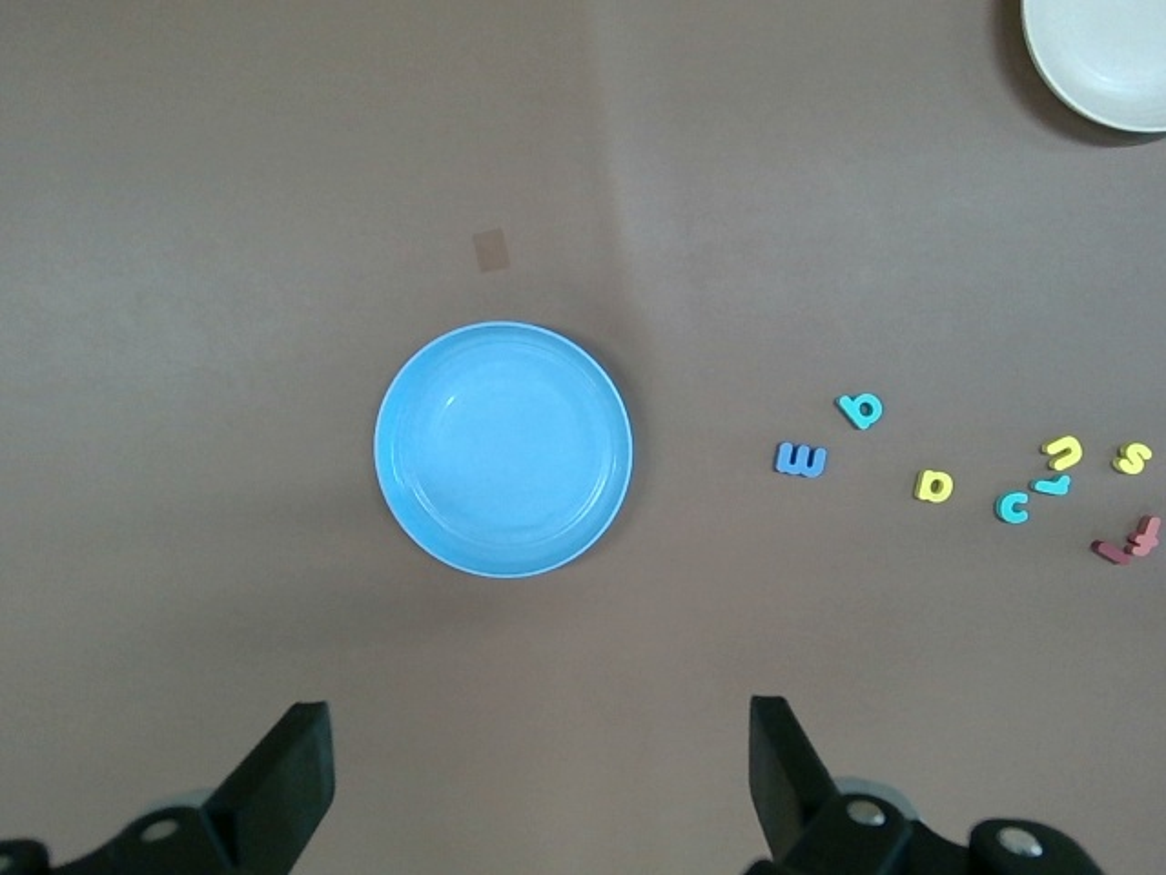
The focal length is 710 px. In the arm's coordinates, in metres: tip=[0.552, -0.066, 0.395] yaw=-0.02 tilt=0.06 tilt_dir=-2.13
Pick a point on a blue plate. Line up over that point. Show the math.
Blue plate: at (503, 429)
Going straight down, the gripper lands at: (592, 453)
Gap right in the picture ~ -0.069 m
Gap up in the picture ~ 0.020 m
Picture right, in the arm's axes = (cos(yaw), sin(yaw)) = (cos(-0.02), sin(-0.02)) = (1.000, -0.020)
Picture up, in the arm's axes = (-sin(yaw), cos(yaw)) = (0.020, 1.000)
Move = gap right * picture right + gap up * picture up = -0.069 * (1.000, -0.020) + 0.020 * (0.020, 1.000) = (-0.069, 0.021) m
Goal = tip + move = (0.552, -0.066) + (-0.069, 0.021) = (0.483, -0.045) m
Length of the move = sqrt((-0.069)**2 + 0.021**2) = 0.072 m
Lined up before moving (within 0.02 m)? 0.072 >= 0.02, so no
